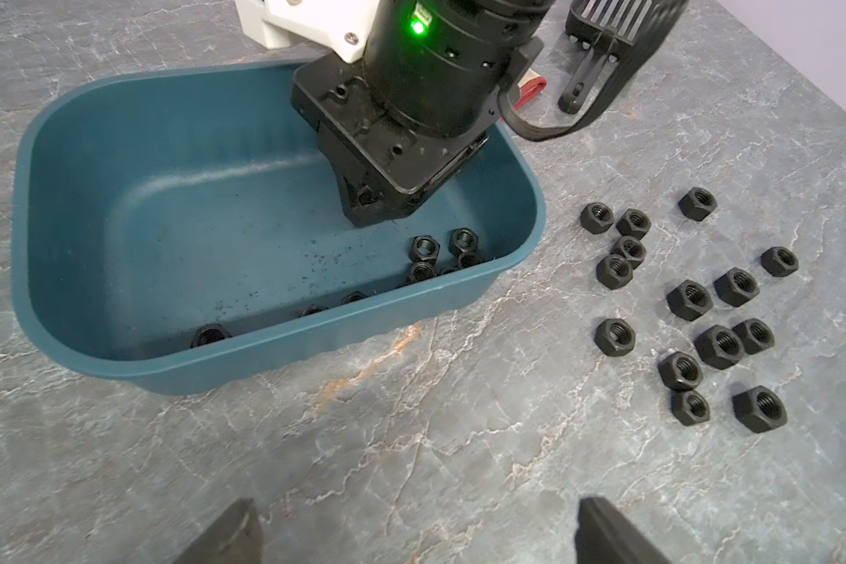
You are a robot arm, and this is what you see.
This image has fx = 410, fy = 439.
Determine the left-right offset of the teal storage box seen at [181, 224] from the fingertips.
(A) right 5.7 in (B) left 5.7 in
(B)

Tell me whether the jaws would still fall short of the teal storage box once pushed 20 in along their axis.
(A) Yes (B) No
(B)

